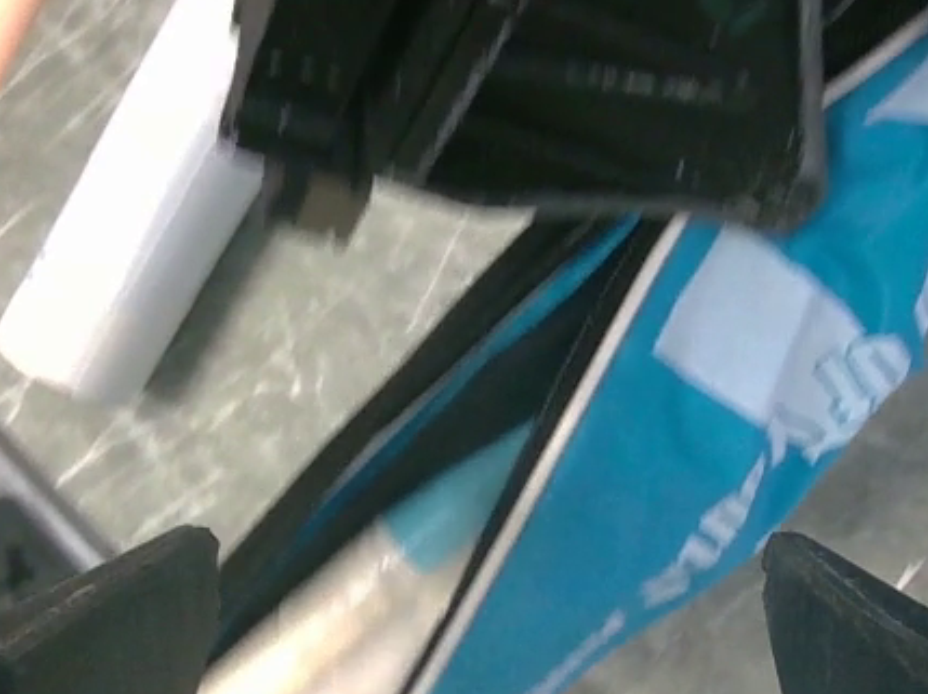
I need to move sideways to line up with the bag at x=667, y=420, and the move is 3 cm right.
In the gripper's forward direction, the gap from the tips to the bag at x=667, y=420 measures 3 cm.
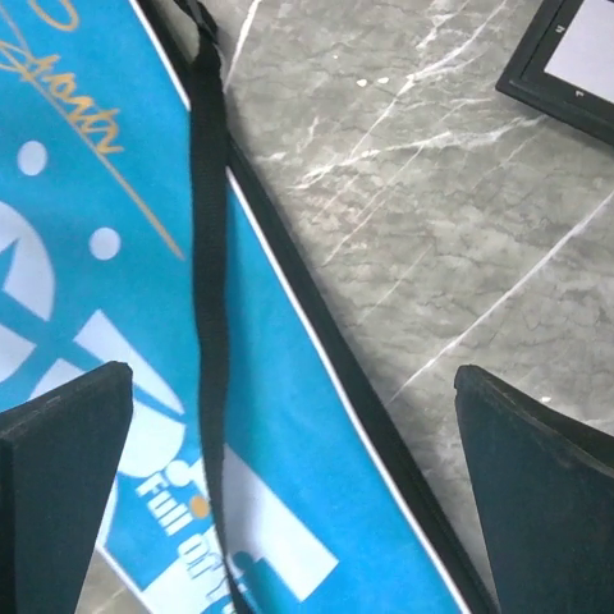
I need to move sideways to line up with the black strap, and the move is 5 cm left.
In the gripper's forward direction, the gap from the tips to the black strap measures 16 cm.
